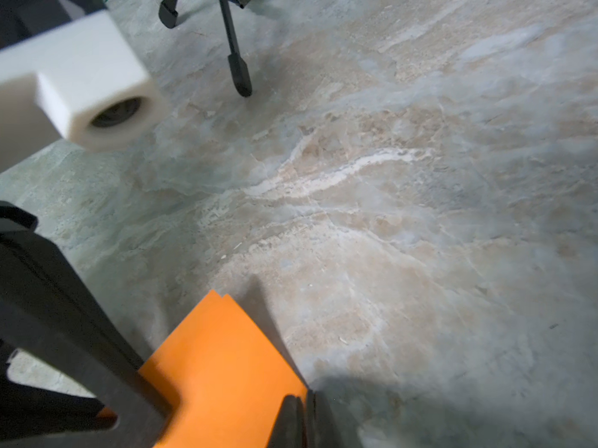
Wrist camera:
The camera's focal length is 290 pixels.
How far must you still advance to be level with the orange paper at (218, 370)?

0.7 inches

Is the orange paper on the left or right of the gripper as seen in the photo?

left

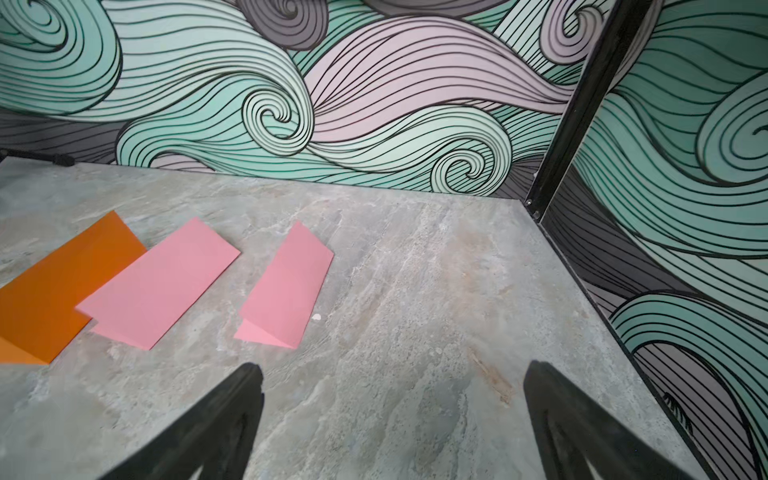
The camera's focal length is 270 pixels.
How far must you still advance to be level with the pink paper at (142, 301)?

5.4 inches

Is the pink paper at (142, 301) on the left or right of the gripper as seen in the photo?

left

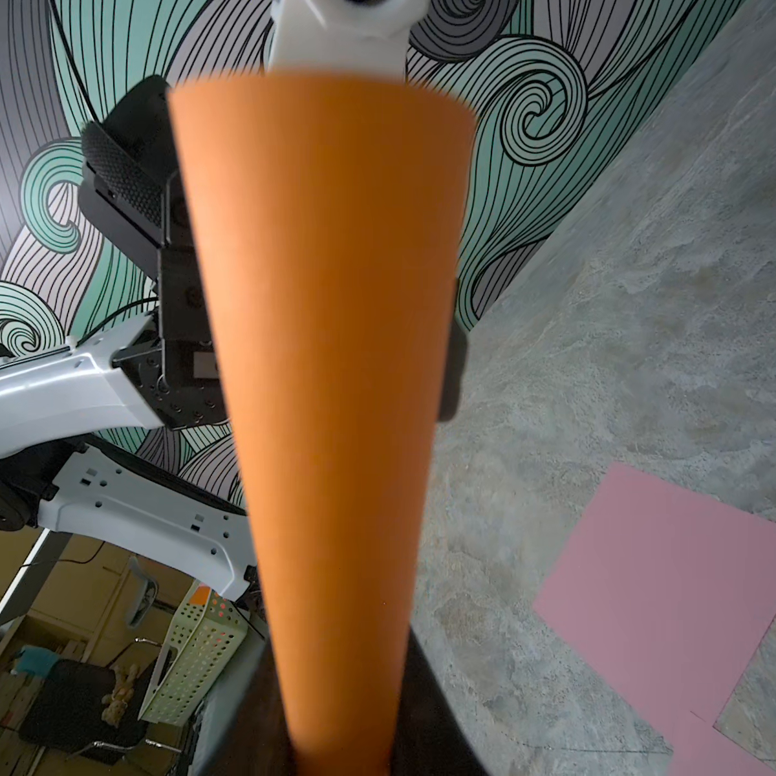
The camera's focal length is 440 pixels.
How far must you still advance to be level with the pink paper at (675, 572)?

4.8 inches

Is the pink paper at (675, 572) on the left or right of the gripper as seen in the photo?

right

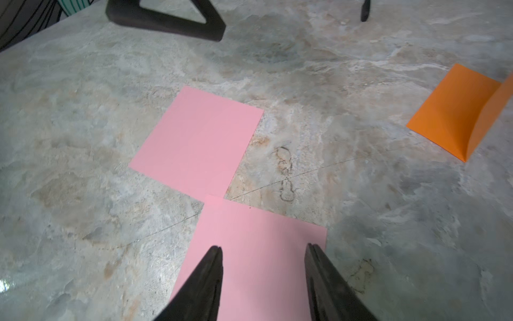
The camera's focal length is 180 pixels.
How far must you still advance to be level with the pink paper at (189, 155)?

4.9 inches

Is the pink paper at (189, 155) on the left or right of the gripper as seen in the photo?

left

